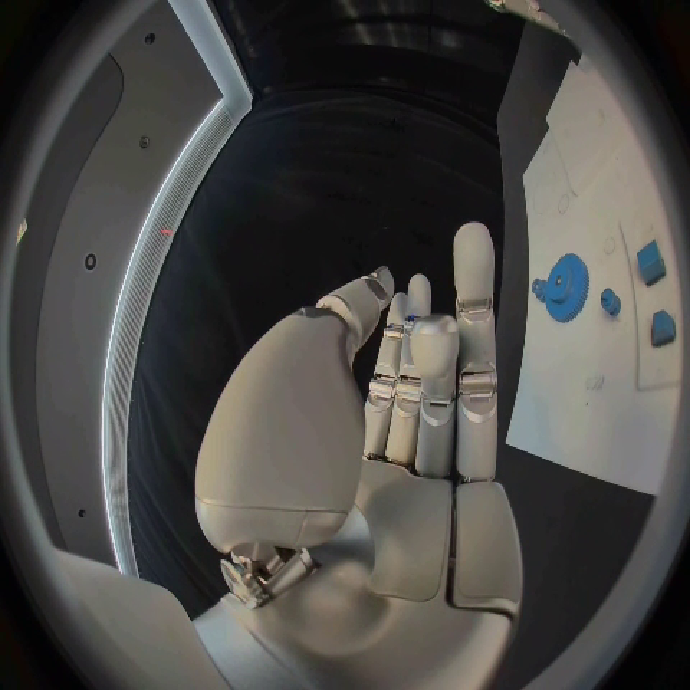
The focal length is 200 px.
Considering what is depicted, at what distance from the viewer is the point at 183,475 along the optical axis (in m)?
0.71

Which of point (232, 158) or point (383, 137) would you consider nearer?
point (383, 137)

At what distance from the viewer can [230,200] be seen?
817 mm

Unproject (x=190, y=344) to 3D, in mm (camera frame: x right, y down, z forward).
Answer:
(-758, -9, 768)

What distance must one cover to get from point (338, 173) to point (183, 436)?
1187mm

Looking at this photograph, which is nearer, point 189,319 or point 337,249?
point 337,249

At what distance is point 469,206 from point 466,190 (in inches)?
2.28

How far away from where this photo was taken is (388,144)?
614 mm

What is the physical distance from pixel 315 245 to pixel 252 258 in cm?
28.7

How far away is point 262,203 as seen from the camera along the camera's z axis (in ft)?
2.45

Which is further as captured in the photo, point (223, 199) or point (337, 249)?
point (223, 199)

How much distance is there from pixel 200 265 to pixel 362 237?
0.83m

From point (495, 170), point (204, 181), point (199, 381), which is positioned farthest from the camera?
point (204, 181)

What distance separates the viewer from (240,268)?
72.8 cm

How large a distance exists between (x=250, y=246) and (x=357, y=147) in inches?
21.74

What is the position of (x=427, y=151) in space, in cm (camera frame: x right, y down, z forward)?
(30.2, -59.5, 57.4)

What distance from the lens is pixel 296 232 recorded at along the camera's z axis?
2.204 ft

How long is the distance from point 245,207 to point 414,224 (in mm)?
766

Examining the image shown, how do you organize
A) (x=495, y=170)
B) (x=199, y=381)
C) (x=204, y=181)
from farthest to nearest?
1. (x=204, y=181)
2. (x=199, y=381)
3. (x=495, y=170)

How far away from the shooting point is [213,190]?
2.911 feet

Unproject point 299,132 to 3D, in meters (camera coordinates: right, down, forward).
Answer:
(-0.247, -0.870, 0.757)

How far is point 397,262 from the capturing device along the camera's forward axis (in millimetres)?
570

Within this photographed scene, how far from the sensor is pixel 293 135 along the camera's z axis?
2.511 feet
